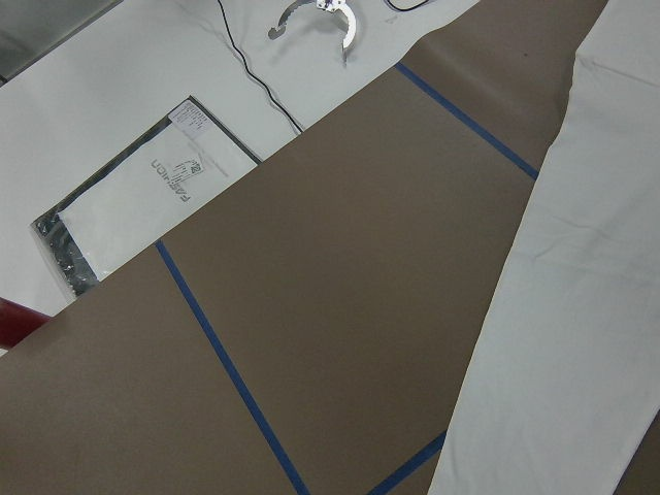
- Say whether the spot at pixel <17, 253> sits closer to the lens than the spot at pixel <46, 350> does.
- No.
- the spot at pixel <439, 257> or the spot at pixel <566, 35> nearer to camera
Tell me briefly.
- The spot at pixel <439, 257> is closer to the camera.
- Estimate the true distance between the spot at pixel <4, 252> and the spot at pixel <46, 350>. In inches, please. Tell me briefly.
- About 12.6 inches, straight-line.
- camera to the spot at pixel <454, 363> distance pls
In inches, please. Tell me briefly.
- I'd say 18.8 inches.
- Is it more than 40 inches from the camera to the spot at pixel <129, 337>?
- No.
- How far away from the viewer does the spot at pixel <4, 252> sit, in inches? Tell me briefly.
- It's roughly 32.1 inches from the lens.
